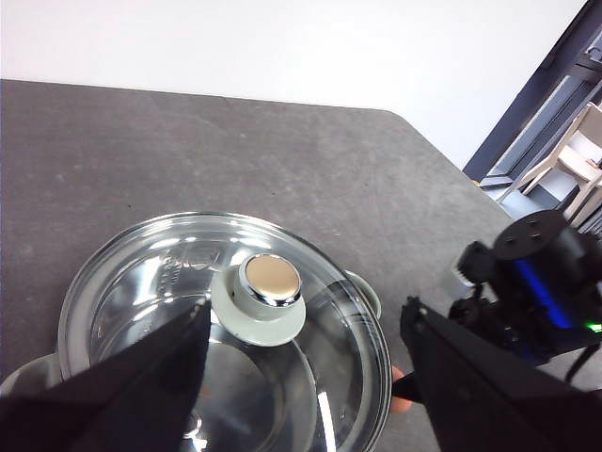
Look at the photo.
Please check if the fingers are aligned to the knob at x=268, y=287 within 0.05 meters. True or false?
=> false
At which pixel can you see the lid, and how far away, in meters?
=> x=150, y=301, 0.339 meters
